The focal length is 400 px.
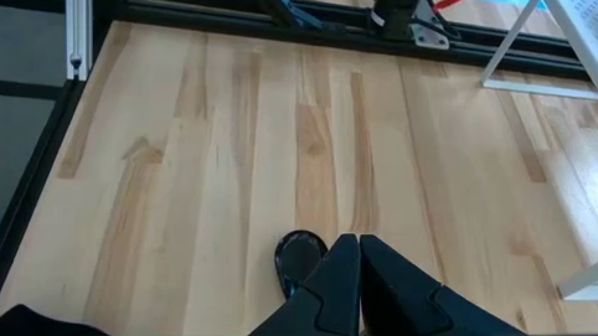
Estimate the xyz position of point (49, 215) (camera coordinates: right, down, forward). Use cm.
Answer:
(-21.8, 4.2, 36.6)

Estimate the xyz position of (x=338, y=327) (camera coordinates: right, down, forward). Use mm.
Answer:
(6, 24, 59)

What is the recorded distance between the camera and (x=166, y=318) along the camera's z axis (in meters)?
0.33

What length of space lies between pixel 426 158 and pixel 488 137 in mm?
102

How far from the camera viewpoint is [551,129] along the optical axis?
52.1 cm

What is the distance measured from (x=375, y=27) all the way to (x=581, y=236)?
14.32 inches

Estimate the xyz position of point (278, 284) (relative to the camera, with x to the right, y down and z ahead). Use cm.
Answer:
(-1.7, 10.3, 35.3)

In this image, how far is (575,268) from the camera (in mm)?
398

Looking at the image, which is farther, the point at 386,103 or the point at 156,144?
the point at 386,103

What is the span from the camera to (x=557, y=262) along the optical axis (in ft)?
1.31

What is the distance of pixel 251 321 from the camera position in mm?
332

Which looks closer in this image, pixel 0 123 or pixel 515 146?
pixel 515 146

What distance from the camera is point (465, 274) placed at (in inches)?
14.96

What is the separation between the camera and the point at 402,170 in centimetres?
44.7

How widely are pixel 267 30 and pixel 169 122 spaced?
0.19 metres

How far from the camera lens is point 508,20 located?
0.65 m

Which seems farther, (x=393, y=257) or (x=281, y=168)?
(x=281, y=168)

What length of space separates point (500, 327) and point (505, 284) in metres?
0.38

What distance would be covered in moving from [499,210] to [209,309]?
32.0 centimetres

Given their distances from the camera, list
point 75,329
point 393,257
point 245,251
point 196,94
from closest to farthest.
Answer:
point 393,257 → point 75,329 → point 245,251 → point 196,94

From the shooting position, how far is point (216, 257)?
362mm

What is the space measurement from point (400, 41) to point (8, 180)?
126.2 centimetres

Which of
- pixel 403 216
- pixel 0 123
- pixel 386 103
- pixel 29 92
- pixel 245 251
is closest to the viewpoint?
pixel 245 251
